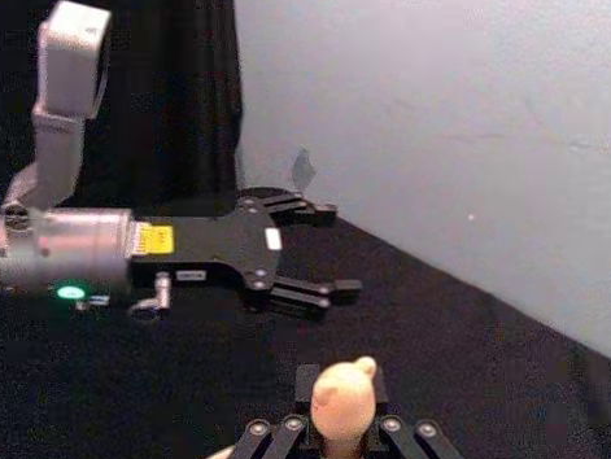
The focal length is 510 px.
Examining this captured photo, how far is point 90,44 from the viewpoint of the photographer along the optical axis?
0.221 m

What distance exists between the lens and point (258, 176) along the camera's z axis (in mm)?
955

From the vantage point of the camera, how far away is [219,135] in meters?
0.955

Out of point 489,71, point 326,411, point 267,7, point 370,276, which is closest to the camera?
point 326,411

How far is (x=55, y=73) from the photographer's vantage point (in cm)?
22.6

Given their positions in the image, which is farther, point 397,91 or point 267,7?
point 267,7

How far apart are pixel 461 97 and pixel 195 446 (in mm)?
417

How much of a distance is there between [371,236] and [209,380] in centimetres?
33.5

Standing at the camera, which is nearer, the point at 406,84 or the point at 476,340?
the point at 476,340

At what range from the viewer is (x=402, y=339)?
0.475m

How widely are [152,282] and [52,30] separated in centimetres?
16.6

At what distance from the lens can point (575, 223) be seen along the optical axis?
1.504ft

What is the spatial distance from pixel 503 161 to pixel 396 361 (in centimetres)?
22.8

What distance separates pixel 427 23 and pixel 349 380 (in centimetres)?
51.0

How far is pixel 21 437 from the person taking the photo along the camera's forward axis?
359mm

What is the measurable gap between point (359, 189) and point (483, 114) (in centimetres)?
23.1

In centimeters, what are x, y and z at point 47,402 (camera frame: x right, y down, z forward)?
(-19.6, 13.2, 39.3)

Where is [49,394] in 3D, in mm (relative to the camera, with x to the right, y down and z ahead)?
(-198, 128, 401)

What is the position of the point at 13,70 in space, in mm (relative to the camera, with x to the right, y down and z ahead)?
(-452, -247, 787)

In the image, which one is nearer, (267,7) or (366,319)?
(366,319)

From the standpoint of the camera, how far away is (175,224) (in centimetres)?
34.8

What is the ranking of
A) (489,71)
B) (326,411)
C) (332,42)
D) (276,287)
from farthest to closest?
(332,42) > (489,71) > (276,287) > (326,411)

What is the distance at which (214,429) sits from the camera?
1.223 ft
